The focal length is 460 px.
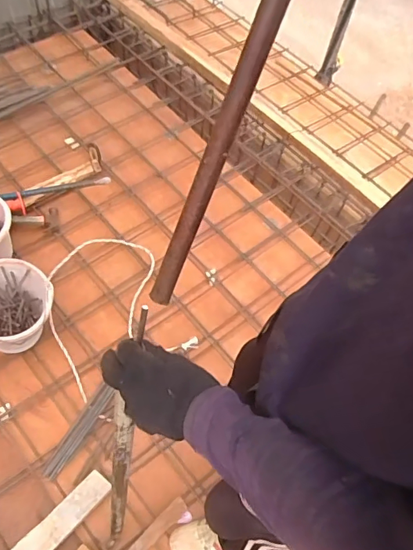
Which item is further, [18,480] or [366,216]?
[366,216]

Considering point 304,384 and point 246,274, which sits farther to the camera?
point 246,274

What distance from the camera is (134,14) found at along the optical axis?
2.351 metres

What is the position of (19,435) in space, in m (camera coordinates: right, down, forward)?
(-0.500, 0.431, 1.168)

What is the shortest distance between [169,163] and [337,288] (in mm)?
1520

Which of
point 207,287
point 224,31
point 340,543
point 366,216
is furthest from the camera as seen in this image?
point 224,31

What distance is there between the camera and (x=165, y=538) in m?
1.075

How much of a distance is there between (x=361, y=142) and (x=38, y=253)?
4.493 ft

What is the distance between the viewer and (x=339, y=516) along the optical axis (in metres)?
0.302

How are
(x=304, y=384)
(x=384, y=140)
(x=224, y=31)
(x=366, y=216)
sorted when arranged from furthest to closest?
(x=224, y=31) → (x=384, y=140) → (x=366, y=216) → (x=304, y=384)

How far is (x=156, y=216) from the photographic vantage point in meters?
1.674

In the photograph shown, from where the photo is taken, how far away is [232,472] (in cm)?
40.1

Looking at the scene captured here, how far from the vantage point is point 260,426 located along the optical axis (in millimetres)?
400

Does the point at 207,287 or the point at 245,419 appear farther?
the point at 207,287

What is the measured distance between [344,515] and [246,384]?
55.8cm

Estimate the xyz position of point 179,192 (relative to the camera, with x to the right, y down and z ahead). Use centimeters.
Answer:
(-10.7, -29.3, 175.8)

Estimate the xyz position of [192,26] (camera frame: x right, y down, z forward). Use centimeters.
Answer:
(-7.9, -116.9, 235.8)

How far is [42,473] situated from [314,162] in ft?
4.699

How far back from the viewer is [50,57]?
6.761ft

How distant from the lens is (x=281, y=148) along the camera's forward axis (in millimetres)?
1862

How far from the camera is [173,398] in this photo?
0.449 metres

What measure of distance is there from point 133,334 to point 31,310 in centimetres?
29.5

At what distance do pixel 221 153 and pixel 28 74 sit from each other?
6.209 ft
